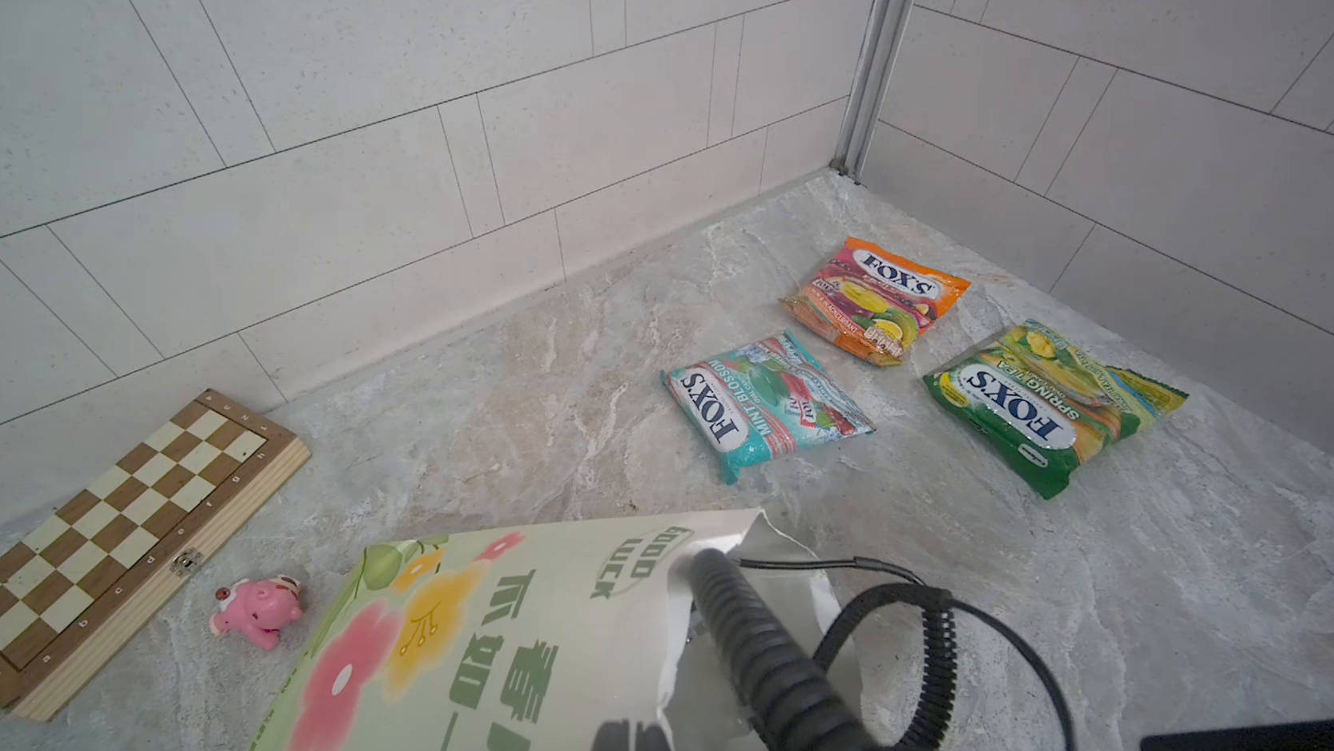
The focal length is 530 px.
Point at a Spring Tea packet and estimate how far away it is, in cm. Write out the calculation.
Position in the image: (1049, 404)
Endpoints: (1013, 328), (1100, 451)
Size in pixels = √((1100 − 1013)² + (451 − 328)²) = 151 px
True size ≈ 13.3 cm
Distance from the camera = focal length × true size / size in pixels = 530 × 13.3 / 151 = 46.7 cm
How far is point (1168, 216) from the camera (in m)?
0.530
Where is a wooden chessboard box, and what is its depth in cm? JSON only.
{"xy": [50, 611], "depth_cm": 38.3}
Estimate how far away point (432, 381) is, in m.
0.544
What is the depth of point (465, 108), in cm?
48.5
